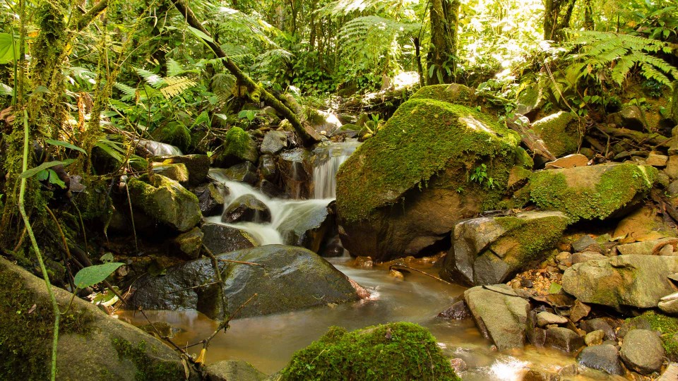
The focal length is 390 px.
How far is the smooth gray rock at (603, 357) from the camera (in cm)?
270.0
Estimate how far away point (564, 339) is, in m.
2.98
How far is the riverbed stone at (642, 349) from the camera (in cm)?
260.4
